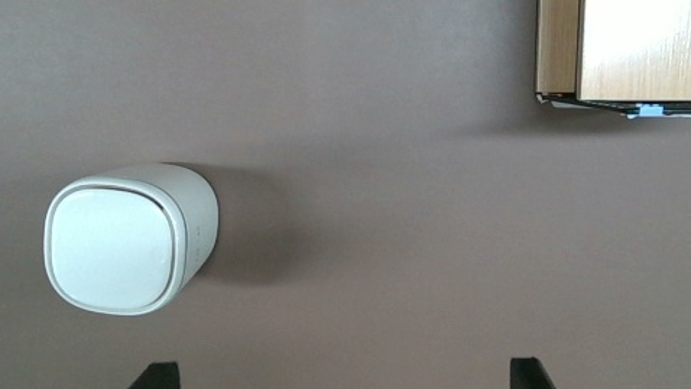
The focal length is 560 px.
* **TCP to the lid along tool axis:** 35 centimetres
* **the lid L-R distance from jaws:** Left: 24 centimetres
